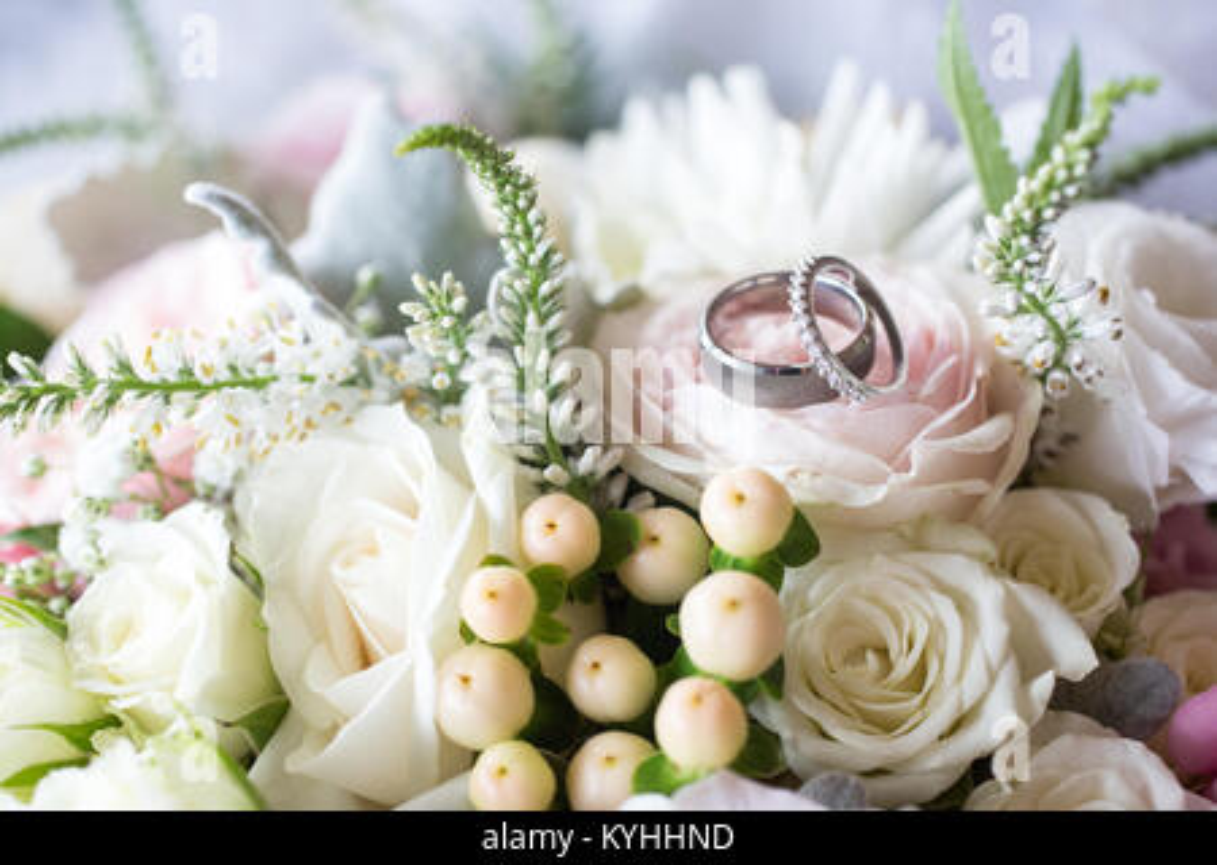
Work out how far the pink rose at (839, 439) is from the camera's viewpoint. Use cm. 20.4
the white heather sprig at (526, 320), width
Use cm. 1.1
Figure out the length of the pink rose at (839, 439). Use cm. 4.9
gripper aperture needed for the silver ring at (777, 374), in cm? 2.1
